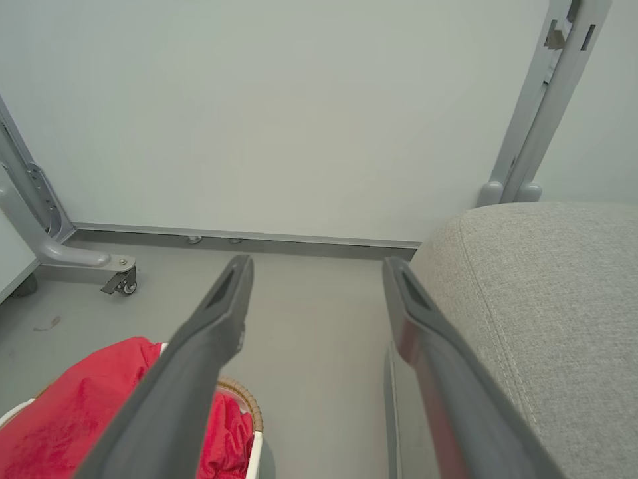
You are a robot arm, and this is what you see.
Tell me which of the point at <633, 160> and the point at <527, 238> is more distant from the lens.
In this photo, of the point at <633, 160> and the point at <527, 238>, the more distant one is the point at <633, 160>.
Tell me which of the point at <166, 92> and the point at <624, 345> is more distant from the lens.
In this photo, of the point at <166, 92> and the point at <624, 345>, the more distant one is the point at <166, 92>.
Tell me which of the point at <13, 340> and the point at <490, 54> is more distant from the lens.
In this photo, of the point at <13, 340> and the point at <490, 54>, the more distant one is the point at <13, 340>.
Under 30 centimeters from the camera, the point at <354, 367>? (Y/N)
N
The point at <633, 160> and the point at <13, 340>: distance?
As the crow flies, the point at <633, 160> to the point at <13, 340> is 121.0 centimeters.
